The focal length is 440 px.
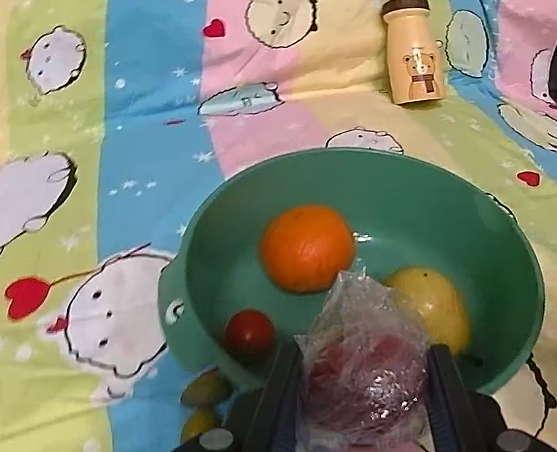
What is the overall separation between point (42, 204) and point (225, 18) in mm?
291

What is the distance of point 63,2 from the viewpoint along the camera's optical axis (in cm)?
42.5

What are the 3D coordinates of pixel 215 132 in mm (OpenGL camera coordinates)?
(-70, 100, -471)

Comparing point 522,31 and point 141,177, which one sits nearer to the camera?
point 141,177

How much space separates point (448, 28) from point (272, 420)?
632 millimetres

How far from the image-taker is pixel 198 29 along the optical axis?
18.84 inches

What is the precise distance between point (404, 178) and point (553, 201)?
216 mm

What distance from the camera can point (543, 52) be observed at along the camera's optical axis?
0.621m

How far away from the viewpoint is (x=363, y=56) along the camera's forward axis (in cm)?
55.3

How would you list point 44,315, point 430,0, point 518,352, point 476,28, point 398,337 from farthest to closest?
point 476,28 → point 430,0 → point 44,315 → point 518,352 → point 398,337

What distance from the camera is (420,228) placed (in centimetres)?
31.9

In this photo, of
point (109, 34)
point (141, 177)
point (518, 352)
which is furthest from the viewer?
point (109, 34)

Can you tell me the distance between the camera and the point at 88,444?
0.221m

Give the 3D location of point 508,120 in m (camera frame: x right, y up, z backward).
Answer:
(0.317, 0.154, -0.548)

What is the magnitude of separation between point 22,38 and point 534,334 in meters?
0.562

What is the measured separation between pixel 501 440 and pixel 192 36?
509 millimetres

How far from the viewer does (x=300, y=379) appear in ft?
0.345

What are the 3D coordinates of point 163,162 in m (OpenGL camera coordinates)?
(-0.117, 0.063, -0.429)

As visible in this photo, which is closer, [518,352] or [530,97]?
[518,352]

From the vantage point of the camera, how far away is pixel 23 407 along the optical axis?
23.4 centimetres

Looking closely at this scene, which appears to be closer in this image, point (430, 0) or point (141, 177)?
point (141, 177)

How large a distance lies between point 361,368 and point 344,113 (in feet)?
1.449

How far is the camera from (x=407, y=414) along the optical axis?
0.101 meters
